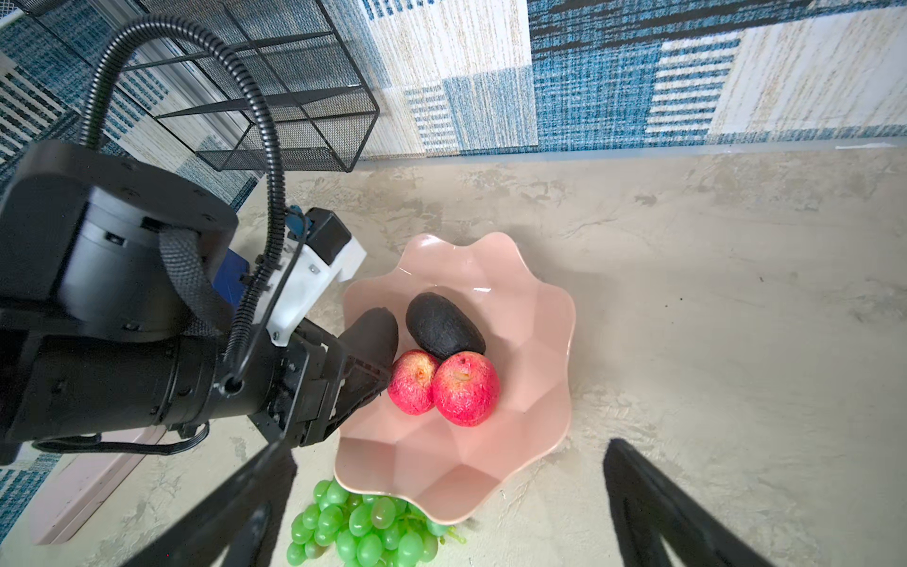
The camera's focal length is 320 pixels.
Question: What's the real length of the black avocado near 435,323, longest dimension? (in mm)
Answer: Around 74 mm

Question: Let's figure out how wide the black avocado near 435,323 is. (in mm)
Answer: Around 52 mm

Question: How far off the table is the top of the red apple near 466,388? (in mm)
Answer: Around 60 mm

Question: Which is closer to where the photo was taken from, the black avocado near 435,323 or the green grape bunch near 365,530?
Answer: The green grape bunch

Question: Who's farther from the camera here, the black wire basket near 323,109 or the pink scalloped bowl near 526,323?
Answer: The black wire basket

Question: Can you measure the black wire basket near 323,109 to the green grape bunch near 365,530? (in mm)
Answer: Around 568 mm

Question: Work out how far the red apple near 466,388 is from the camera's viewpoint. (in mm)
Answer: Around 275 mm

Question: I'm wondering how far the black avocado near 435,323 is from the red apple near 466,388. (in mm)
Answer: Around 68 mm

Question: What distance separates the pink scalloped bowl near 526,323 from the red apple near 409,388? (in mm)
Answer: Around 128 mm

